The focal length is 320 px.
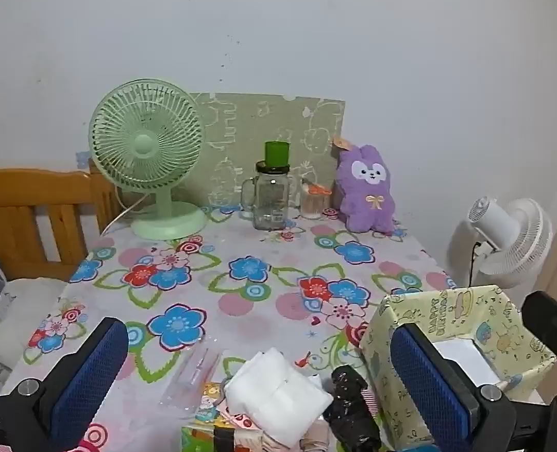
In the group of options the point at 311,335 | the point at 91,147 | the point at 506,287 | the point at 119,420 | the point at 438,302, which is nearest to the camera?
the point at 119,420

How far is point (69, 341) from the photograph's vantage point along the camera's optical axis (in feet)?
1.13

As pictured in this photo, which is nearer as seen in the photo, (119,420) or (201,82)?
(119,420)

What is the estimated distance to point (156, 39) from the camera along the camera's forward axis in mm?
602

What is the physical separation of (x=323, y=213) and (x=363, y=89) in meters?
0.33

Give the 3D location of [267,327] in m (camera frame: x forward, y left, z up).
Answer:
(0.422, 0.014, -0.140)

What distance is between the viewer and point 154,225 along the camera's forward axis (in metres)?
0.64

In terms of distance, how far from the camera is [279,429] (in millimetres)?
247

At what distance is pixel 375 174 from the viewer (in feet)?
2.35

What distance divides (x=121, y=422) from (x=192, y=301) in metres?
0.22

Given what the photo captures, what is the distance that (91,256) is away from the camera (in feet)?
1.77

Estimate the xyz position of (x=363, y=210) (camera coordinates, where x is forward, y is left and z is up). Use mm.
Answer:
(696, -191, 35)

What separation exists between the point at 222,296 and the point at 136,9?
0.67 meters

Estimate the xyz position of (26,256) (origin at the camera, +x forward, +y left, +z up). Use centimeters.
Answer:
(74.8, 77.5, -9.3)

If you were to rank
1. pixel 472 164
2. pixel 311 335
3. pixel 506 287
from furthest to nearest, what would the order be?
1. pixel 472 164
2. pixel 506 287
3. pixel 311 335

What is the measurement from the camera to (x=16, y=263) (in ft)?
2.46

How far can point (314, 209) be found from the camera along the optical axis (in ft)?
2.50

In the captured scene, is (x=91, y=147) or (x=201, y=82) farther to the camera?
(x=201, y=82)

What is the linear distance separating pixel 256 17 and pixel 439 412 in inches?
30.16

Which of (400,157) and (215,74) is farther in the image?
(400,157)

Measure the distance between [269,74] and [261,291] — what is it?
0.49m

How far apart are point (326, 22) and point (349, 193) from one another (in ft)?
1.37

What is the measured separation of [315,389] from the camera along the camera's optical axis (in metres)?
0.29
